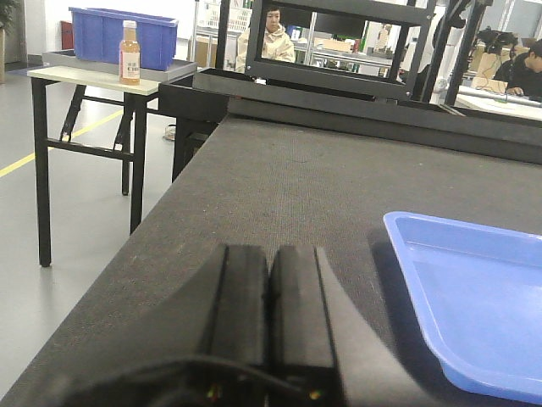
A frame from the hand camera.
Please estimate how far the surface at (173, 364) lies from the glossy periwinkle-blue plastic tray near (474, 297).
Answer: 41.0 centimetres
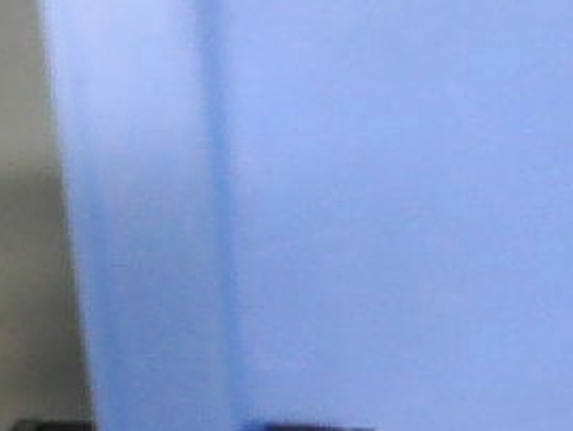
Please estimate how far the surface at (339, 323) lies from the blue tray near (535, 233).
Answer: 2.8 centimetres
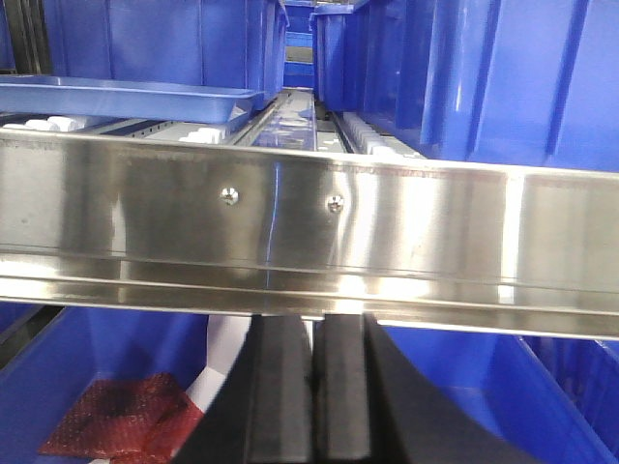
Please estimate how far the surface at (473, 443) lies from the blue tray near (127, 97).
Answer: 48.5 centimetres
